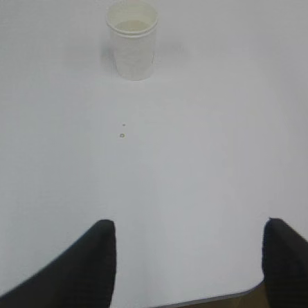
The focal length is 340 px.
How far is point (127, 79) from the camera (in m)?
0.496
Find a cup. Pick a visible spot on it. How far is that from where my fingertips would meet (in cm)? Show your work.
Where the fingertips would meet: at (191, 255), depth ≈ 12.0 cm
Cup: at (132, 40), depth ≈ 43.1 cm
Ahead = object depth − fingertip depth = 43.1 − 12.0 = 31.1 cm
Right of the fingertips ≈ -6.7 cm
Down from the fingertips ≈ -18.0 cm
Straight-line distance = √(ahead² + right² + down²) = √(31.1² + (-6.7)² + (-18.0)²) = 36.6 cm
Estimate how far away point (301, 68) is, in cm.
53.9
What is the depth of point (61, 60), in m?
0.510
